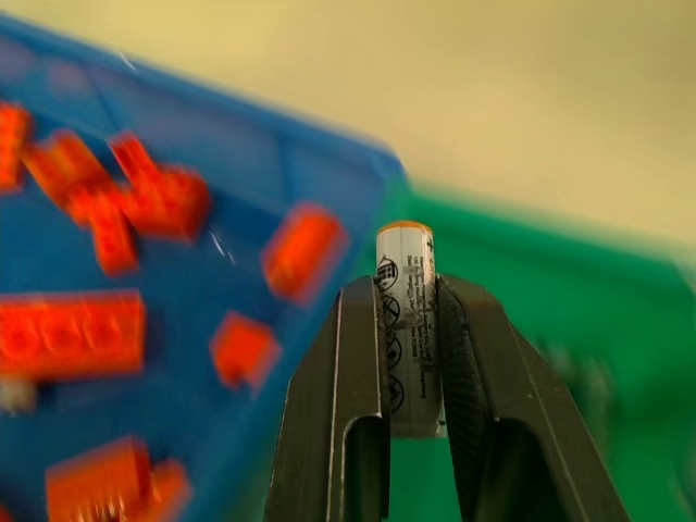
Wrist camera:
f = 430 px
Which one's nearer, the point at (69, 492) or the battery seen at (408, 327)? battery seen at (408, 327)
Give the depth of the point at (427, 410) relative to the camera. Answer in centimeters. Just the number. 8.3
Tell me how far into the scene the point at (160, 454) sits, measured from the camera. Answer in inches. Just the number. 6.5
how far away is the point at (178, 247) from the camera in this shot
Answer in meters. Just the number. 0.215
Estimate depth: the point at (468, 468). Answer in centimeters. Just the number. 6.6
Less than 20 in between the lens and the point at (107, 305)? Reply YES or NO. YES
